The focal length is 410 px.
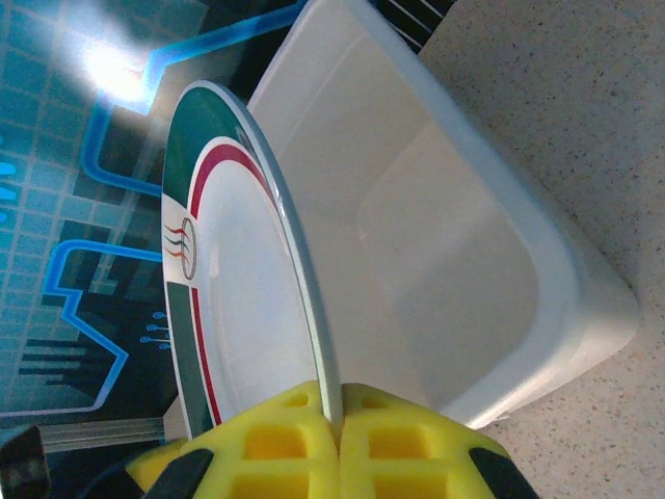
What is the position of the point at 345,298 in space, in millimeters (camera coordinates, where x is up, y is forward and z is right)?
(-45, 409, 12)

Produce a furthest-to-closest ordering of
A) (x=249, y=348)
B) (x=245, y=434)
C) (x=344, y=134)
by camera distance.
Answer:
(x=344, y=134) > (x=249, y=348) > (x=245, y=434)

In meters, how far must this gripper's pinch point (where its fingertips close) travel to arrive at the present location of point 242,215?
0.088

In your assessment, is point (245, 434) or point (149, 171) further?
point (149, 171)

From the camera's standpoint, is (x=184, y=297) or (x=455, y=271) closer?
(x=184, y=297)

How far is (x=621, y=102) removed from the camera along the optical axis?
29.8cm

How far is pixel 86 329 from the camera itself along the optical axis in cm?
65.4

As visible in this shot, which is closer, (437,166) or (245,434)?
(245,434)

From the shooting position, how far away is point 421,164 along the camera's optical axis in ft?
1.334

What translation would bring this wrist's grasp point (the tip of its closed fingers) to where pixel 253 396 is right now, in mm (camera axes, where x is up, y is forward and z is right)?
(-29, 87, -37)

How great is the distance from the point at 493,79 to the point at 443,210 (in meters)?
0.135

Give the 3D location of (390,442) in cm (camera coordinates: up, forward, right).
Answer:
(-3.3, 7.1, 1.0)

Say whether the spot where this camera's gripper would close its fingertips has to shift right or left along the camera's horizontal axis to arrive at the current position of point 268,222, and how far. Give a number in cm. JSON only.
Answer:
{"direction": "left", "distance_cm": 2.4}

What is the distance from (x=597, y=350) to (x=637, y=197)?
112 mm

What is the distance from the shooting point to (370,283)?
437mm

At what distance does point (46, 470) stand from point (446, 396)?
29.9 centimetres

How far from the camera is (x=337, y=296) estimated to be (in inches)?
15.95

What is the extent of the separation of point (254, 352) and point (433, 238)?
0.264 meters

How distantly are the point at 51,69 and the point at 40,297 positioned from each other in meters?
0.346

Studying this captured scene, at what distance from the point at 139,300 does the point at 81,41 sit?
393mm

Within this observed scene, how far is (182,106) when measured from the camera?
15.0cm

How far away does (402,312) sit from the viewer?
16.19 inches

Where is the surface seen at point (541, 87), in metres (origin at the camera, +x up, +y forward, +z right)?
(0.143, 0.348, 0.180)

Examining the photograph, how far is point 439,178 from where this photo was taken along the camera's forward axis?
0.394 meters

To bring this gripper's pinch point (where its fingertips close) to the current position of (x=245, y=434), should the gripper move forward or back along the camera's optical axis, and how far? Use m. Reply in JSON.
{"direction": "back", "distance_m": 0.025}

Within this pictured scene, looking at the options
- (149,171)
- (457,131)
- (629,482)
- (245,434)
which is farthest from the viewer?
(149,171)

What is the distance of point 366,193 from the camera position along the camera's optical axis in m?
0.458
